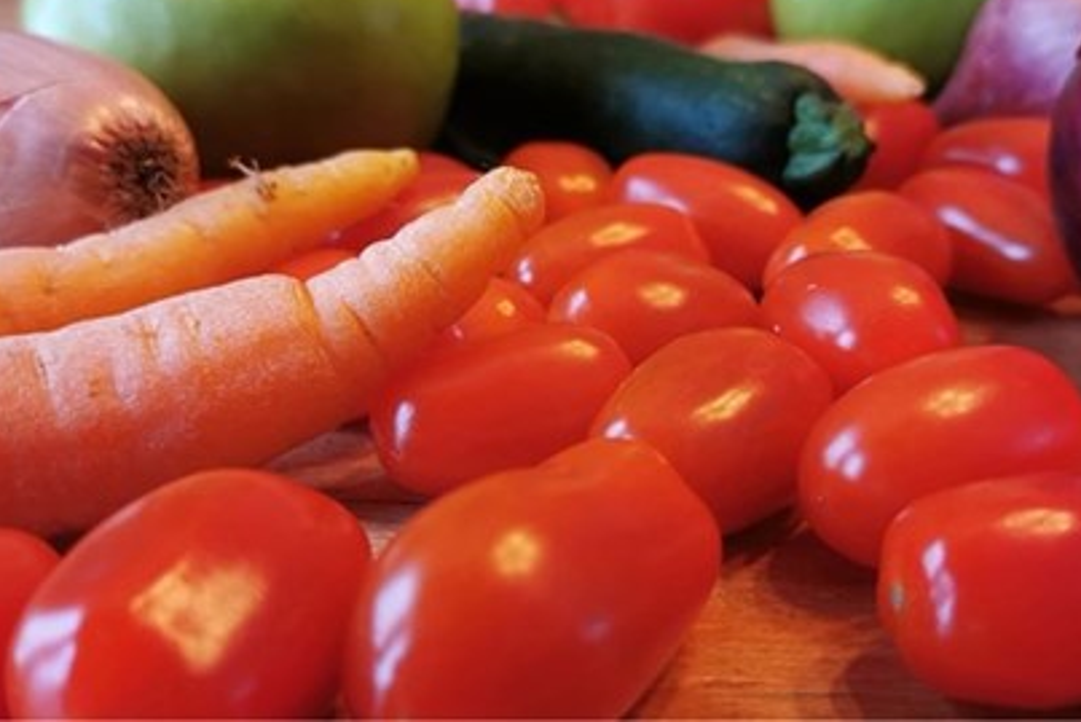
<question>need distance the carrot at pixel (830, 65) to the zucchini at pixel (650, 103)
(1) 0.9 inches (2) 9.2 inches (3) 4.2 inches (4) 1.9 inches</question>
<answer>4</answer>
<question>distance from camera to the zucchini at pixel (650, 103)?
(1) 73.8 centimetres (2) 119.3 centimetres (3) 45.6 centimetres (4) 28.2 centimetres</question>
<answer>3</answer>
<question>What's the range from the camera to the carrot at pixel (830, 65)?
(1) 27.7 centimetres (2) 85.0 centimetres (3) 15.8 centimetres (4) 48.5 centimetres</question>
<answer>4</answer>
